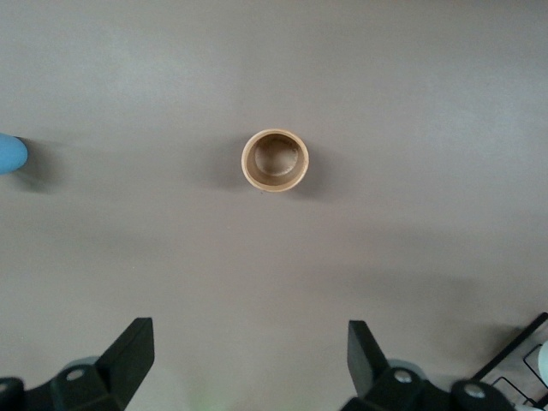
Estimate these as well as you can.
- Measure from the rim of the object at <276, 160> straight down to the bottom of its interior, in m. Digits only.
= 0.12
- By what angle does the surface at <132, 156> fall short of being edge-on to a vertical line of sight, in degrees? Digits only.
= 90
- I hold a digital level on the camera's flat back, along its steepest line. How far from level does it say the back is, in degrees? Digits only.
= 12
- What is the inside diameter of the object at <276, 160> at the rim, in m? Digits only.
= 0.07
